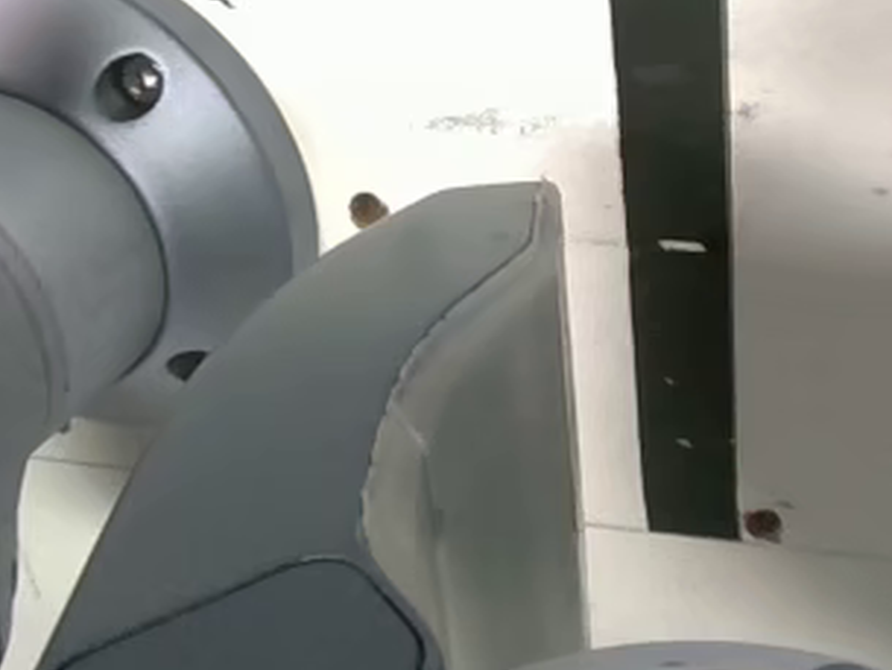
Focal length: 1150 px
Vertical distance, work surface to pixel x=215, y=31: 0.0 inches
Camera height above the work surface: 7.6 inches
